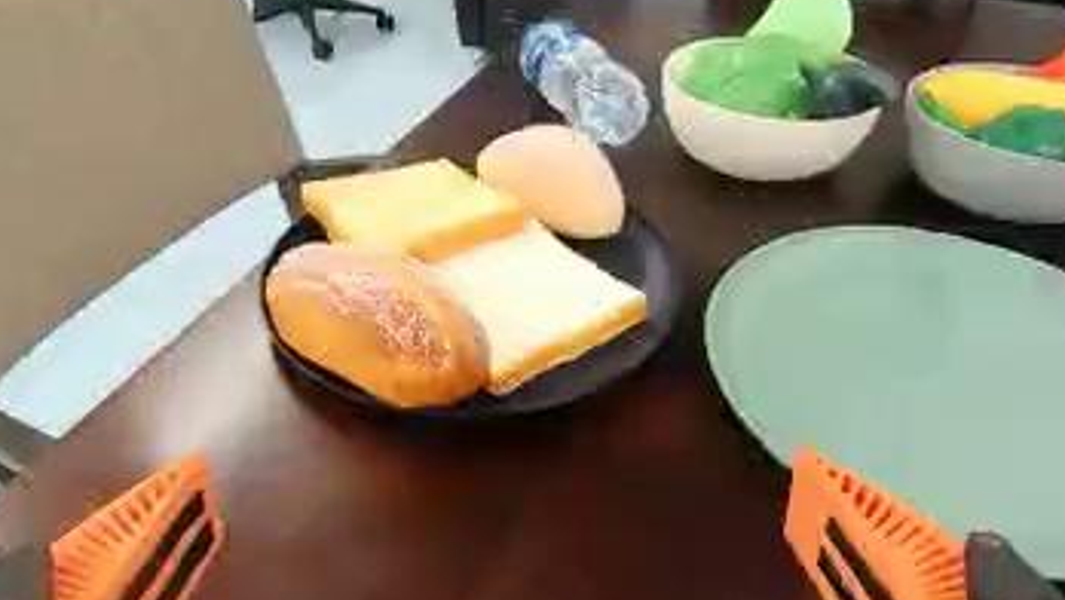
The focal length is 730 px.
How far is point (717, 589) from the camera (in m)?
0.310
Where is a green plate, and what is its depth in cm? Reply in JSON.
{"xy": [947, 365], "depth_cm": 40.9}
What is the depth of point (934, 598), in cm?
12.7
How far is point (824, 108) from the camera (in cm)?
50.2
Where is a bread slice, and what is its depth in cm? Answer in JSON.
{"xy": [546, 304], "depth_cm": 42.1}
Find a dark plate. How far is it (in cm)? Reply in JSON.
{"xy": [635, 252], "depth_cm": 48.4}
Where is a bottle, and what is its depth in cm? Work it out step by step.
Location: (586, 84)
Edges: (558, 110), (605, 54)
Size in pixels = sqrt((605 - 558)**2 + (110 - 54)**2) = 73 px
Real size ~ 5.9 cm
Distance = focal length * real size / size in pixels = 730 * 5.9 / 73 = 59.0 cm
